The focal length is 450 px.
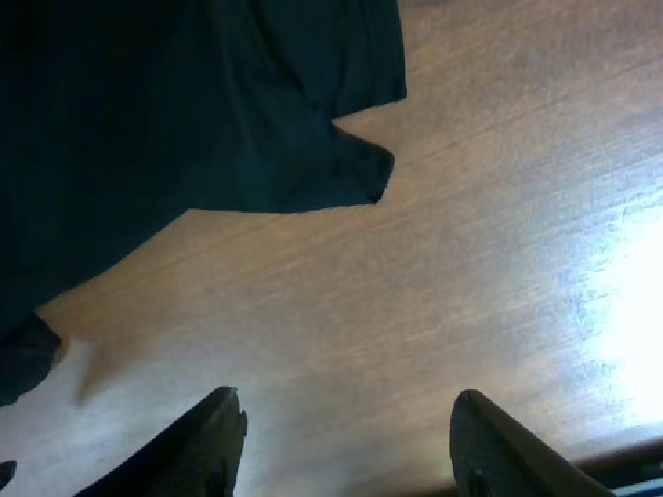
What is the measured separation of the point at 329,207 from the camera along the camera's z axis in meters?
0.282

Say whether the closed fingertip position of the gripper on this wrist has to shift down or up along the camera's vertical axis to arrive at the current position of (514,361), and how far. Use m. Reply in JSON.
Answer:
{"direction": "down", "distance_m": 0.041}

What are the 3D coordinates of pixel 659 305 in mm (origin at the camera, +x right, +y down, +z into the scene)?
(203, 36, 269)

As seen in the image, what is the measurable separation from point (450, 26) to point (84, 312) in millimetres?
317

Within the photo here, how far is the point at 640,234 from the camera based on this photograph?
0.850 ft

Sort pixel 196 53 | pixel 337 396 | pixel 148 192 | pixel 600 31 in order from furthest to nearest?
pixel 337 396 > pixel 148 192 > pixel 196 53 > pixel 600 31

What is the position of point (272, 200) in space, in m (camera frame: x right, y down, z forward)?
(-0.037, -0.030, 0.285)

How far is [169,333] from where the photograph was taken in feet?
1.086

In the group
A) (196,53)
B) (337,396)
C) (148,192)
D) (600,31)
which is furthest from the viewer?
(337,396)

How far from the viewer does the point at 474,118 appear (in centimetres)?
25.7

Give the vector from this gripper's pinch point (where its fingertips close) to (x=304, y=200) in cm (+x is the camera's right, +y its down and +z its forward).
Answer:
(-1.9, -6.4, 18.6)

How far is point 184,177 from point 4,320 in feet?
0.581

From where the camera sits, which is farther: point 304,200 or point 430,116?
point 304,200

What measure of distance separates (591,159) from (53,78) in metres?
0.334

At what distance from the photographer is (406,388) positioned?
0.313 meters

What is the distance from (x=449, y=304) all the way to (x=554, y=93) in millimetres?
140

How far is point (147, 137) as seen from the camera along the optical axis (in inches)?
11.25

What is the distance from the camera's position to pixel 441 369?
0.305 meters

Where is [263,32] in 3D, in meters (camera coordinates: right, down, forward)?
(-0.039, -0.125, 0.259)

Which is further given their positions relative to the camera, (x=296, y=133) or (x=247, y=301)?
(x=247, y=301)

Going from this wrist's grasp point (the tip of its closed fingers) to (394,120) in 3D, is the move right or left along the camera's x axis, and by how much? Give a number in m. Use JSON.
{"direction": "right", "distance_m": 0.035}

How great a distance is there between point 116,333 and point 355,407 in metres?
0.186

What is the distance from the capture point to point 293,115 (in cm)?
26.6

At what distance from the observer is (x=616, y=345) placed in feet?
0.920

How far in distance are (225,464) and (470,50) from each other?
0.242 metres

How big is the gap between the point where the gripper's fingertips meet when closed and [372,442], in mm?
261

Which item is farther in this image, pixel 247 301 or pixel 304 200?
pixel 247 301
